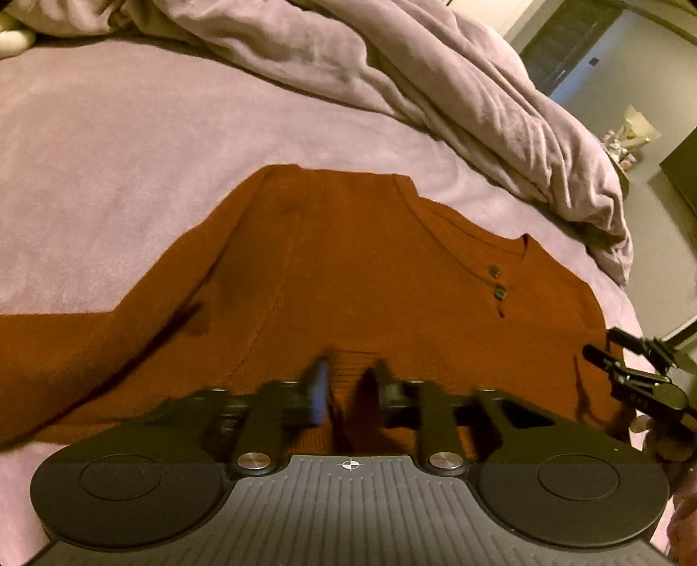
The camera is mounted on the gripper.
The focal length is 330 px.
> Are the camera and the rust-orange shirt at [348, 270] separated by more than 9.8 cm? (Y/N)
Y
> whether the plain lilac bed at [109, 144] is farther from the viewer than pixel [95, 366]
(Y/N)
Y
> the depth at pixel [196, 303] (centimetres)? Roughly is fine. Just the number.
15
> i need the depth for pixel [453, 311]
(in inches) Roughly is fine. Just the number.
9
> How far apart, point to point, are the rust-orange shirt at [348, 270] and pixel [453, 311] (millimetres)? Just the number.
83
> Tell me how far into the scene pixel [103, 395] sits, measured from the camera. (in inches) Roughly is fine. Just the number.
4
